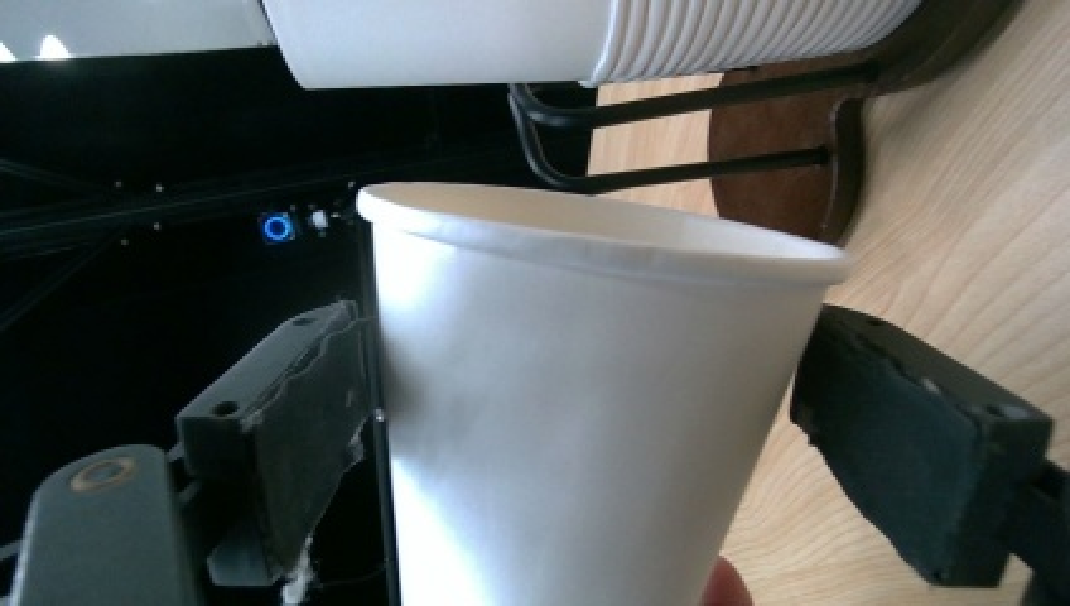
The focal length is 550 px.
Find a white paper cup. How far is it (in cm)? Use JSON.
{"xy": [596, 321], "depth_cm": 5.6}
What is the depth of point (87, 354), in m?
1.283
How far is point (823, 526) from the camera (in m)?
0.288
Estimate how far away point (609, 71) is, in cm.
16.6
